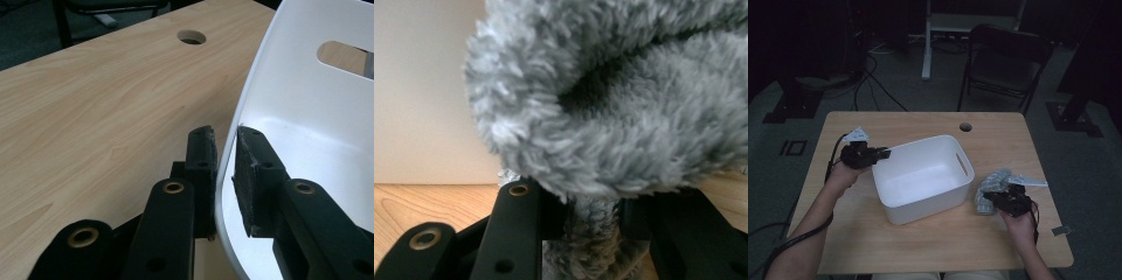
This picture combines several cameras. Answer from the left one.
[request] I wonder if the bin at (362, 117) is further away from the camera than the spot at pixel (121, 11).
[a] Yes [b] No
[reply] b
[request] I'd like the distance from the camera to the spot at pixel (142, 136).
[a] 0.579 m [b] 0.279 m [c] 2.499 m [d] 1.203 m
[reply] b
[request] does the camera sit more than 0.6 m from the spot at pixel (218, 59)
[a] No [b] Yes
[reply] a
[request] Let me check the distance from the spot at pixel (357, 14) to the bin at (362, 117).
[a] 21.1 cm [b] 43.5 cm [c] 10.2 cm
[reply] c
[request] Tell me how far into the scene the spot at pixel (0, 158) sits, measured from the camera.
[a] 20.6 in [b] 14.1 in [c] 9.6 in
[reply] c
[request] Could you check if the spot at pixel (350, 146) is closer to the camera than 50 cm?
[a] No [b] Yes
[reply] b
